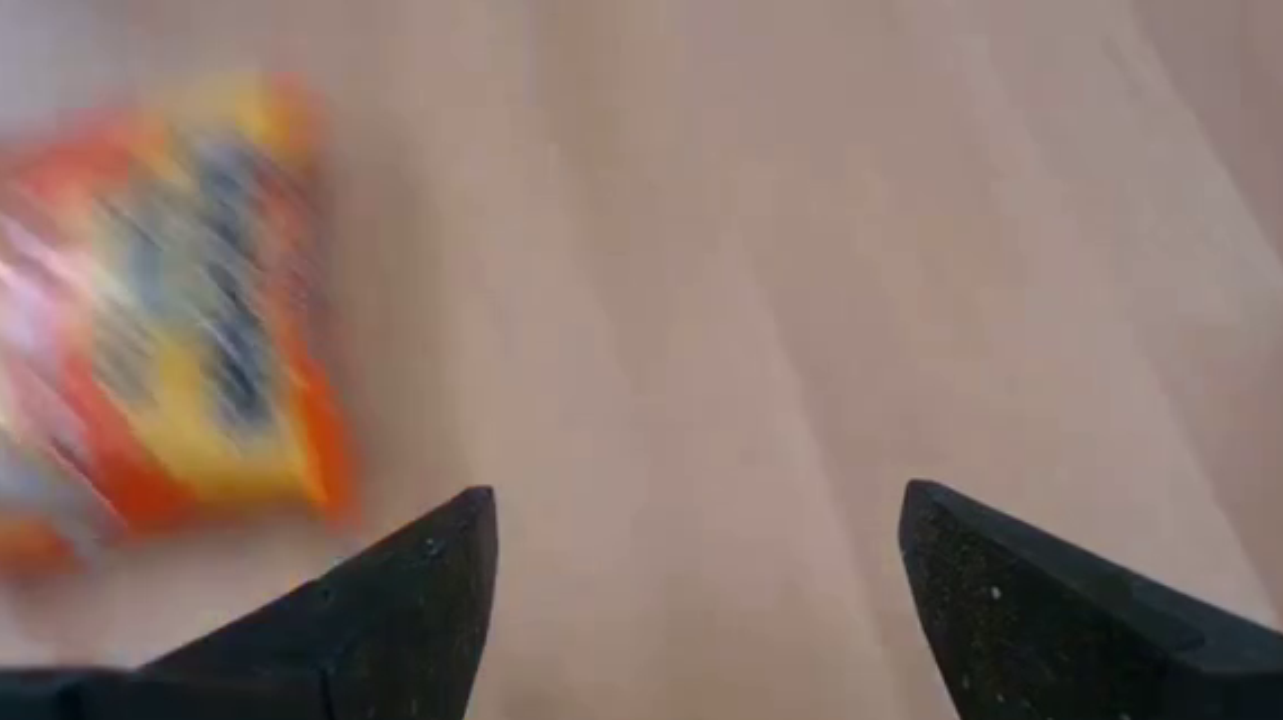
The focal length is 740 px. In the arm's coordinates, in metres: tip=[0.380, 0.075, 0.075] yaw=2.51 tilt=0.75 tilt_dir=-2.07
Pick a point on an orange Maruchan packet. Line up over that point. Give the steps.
Orange Maruchan packet: pixel (140, 411)
Spot straight below the gripper: (712, 596)
Offset right in the image ≈ -0.128 m
Offset up in the image ≈ 0.036 m
Image right, in the arm's axes = (cos(yaw), sin(yaw)) = (cos(2.51), sin(2.51)) = (-0.807, 0.590)
Image up, in the arm's axes = (-sin(yaw), cos(yaw)) = (-0.590, -0.807)
Move = offset right * image right + offset up * image up = -0.128 * (-0.807, 0.590) + 0.036 * (-0.590, -0.807) = (0.082, -0.105) m
New position = tip + move = (0.380, 0.075) + (0.082, -0.105) = (0.462, -0.030) m
Length of the move = sqrt(0.082^2 + (-0.105)^2) = 0.133 m
Lined up already (within 0.02 m)? 0.133 >= 0.02, so no
